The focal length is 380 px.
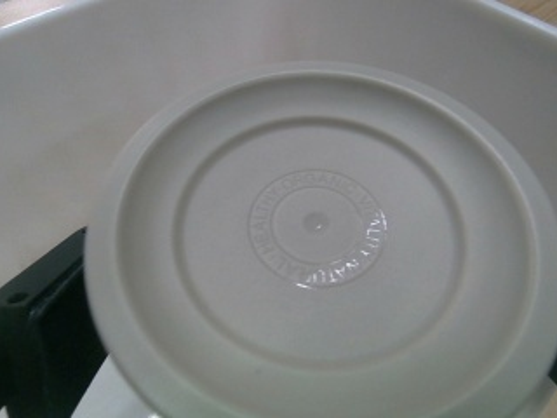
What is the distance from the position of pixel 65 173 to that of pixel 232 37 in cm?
7.5

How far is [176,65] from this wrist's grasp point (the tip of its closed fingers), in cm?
7.4

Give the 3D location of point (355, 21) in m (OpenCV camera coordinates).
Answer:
(0.027, -0.066, 0.133)

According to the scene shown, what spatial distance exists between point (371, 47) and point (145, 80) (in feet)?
0.260

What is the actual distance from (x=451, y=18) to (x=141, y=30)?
3.61 inches

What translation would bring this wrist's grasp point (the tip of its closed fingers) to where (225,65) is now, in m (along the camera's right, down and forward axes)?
(-0.030, -0.060, 0.028)

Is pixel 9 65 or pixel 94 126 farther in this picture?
pixel 94 126

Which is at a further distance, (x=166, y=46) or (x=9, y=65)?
(x=166, y=46)

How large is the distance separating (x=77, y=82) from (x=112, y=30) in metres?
0.019

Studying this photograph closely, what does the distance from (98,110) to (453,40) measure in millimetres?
112

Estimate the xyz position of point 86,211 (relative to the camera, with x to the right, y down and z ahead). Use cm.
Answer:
(-7.3, 0.1, 14.1)

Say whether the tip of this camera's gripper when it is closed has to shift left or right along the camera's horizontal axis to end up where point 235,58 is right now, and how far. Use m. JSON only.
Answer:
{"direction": "left", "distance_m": 0.026}

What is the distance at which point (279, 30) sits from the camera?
0.140m

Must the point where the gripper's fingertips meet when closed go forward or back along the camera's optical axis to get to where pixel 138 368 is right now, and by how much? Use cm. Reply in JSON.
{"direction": "back", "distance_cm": 6.1}

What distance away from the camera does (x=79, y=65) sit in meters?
0.110

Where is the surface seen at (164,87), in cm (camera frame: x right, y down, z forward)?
(-4.0, -4.2, 13.1)

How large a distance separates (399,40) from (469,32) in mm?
23

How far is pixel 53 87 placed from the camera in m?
0.109

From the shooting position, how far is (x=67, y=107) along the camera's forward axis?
4.53 inches

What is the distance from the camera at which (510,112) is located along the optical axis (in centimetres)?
10.8

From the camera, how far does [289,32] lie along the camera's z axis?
142 mm

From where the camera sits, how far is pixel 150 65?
0.123 metres

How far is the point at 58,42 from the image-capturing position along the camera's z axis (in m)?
0.103

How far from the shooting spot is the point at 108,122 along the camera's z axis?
0.127 metres

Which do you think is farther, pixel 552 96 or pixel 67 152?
pixel 67 152
